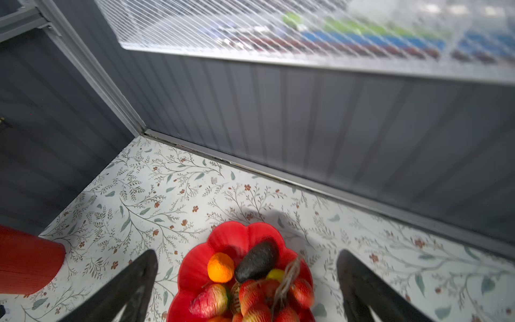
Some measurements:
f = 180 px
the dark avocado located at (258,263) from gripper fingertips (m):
0.272
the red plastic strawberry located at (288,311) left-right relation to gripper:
right
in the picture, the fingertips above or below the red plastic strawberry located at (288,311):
above
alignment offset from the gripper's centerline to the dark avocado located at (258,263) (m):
right 0.021, down 0.225
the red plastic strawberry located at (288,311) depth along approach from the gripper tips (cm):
6.7
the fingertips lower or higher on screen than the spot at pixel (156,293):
higher
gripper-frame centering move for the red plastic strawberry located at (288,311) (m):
right 0.056, down 0.196
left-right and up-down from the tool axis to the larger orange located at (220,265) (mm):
left 48, down 231
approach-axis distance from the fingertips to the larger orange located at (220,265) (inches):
6.0
